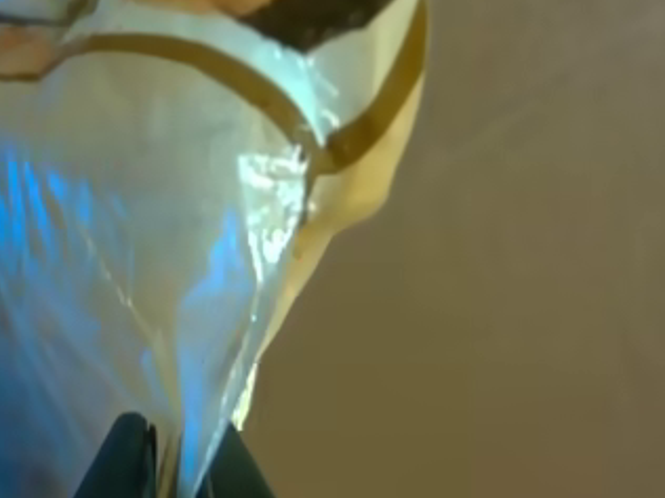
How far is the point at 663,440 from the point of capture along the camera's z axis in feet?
1.501

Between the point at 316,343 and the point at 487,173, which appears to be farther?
the point at 316,343

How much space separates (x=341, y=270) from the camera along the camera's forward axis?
310 millimetres

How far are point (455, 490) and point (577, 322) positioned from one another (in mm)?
137

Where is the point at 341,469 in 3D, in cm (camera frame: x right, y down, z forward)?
(0.3, 12.5, 40.5)

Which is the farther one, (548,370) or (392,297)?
(548,370)

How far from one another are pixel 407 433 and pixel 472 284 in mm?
106

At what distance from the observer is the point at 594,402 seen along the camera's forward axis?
1.372 feet

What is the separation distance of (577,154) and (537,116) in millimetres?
30

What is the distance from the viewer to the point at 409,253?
12.38 inches

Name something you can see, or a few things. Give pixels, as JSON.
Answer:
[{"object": "cream snack packet", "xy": [142, 164]}, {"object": "cardboard wall", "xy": [623, 141]}]

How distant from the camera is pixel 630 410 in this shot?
0.431 m

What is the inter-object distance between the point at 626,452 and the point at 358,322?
218mm

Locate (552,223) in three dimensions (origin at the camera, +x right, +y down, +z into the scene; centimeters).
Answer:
(9.5, -1.2, 32.7)

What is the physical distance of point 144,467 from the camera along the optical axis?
0.078m

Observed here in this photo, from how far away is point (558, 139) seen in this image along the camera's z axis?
0.981ft

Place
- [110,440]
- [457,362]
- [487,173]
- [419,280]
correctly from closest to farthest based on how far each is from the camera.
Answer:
[110,440] < [487,173] < [419,280] < [457,362]

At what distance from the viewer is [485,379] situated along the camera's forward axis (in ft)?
1.256
